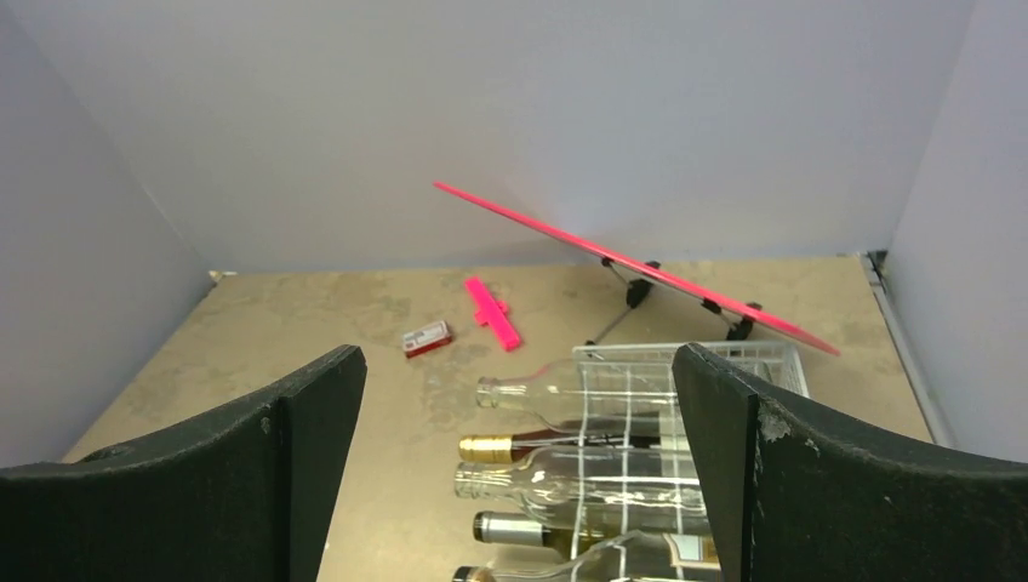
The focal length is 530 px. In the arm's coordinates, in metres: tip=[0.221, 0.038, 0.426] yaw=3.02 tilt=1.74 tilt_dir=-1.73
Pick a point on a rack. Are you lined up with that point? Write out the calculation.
Rack: at (765, 358)
Where the gripper would land, going straight down: below the image
Offset right in the image ≈ 0.165 m
Offset up in the image ≈ 0.223 m
Image right, in the arm's axes = (cos(yaw), sin(yaw)) = (cos(3.02), sin(3.02)) = (-0.993, 0.121)
Image up, in the arm's axes = (-sin(yaw), cos(yaw)) = (-0.121, -0.993)
Move = offset right × image right + offset up × image up = 0.165 × (-0.993, 0.121) + 0.223 × (-0.121, -0.993) = (-0.191, -0.201) m
Goal = tip + move = (0.221, 0.038) + (-0.191, -0.201) = (0.030, -0.163) m
Distance to move = √((-0.191)² + (-0.201)²) = 0.277 m
Lined up (within 0.02 m)? 0.277 ≥ 0.02, so no
